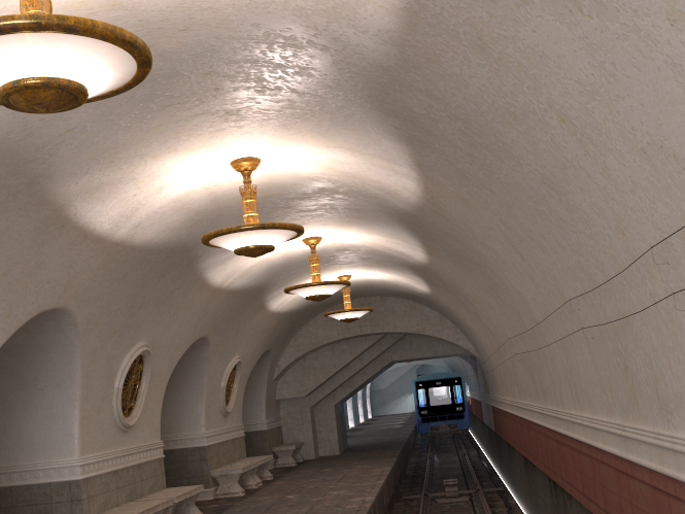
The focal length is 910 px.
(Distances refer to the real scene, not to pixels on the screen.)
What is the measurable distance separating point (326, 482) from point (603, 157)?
45.5 feet

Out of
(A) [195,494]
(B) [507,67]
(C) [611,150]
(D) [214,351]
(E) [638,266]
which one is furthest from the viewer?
(D) [214,351]

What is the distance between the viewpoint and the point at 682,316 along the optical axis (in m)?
4.47

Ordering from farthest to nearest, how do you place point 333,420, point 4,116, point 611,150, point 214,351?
point 333,420 > point 214,351 > point 4,116 > point 611,150

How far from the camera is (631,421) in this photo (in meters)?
6.28

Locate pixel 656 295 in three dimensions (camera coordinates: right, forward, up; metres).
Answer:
(1.60, 4.76, -0.20)

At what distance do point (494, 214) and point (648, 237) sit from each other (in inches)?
129

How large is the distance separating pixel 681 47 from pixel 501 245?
5.65 m

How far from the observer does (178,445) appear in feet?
54.3

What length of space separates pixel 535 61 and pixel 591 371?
3878 mm

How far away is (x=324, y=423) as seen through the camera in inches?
995

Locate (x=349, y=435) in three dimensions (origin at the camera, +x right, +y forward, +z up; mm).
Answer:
(289, 36182, -7111)

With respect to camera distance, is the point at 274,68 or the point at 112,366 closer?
the point at 274,68

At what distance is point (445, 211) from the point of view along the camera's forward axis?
926 centimetres

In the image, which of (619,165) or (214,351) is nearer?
(619,165)

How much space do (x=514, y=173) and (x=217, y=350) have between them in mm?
11265

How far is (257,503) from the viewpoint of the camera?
49.1ft

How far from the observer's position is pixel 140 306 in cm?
1160

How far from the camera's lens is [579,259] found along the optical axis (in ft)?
20.1

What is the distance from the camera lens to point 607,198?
4746 mm

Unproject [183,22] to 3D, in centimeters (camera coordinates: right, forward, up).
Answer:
(-97, 563, 143)

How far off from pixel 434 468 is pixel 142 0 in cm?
2574

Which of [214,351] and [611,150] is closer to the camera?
[611,150]
